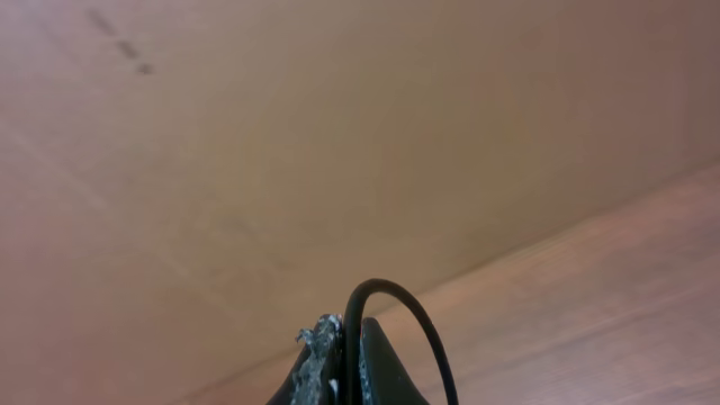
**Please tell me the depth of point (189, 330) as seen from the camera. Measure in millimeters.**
653 millimeters

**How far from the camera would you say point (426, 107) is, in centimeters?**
46.0 centimeters

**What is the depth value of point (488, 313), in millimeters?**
555 millimeters

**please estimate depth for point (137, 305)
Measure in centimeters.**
61.1 centimeters

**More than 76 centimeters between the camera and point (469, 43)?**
No

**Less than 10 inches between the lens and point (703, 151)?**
No

